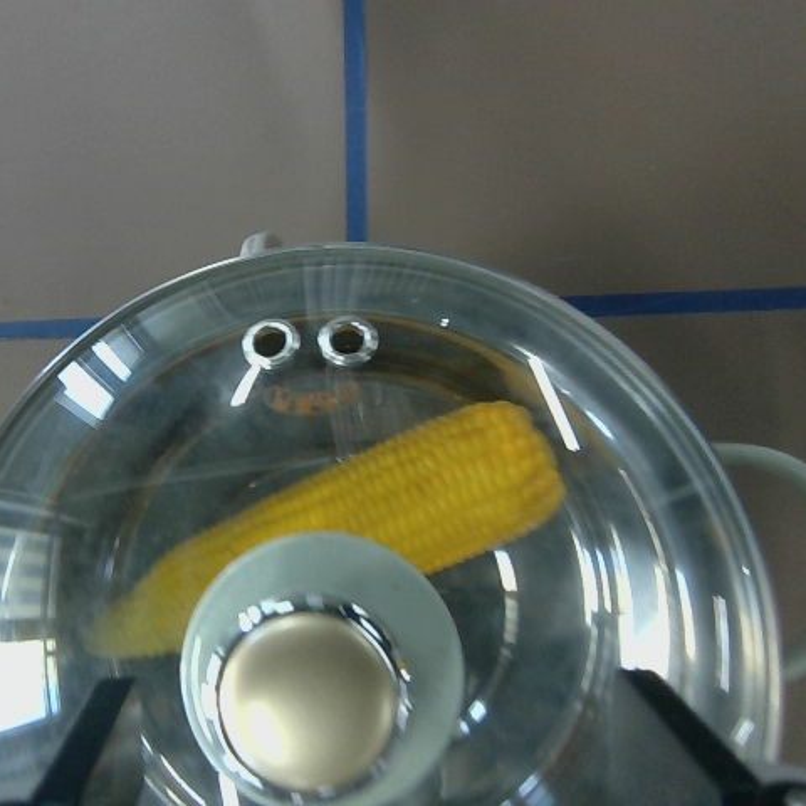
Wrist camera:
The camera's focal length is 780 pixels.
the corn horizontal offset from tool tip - right 3.7 cm
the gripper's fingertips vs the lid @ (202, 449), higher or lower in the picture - lower
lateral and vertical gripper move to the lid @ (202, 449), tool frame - left 5.5 cm, up 2.8 cm
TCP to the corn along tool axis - 10.0 cm
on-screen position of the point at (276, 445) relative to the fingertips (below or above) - above
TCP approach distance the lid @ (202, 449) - 13.9 cm
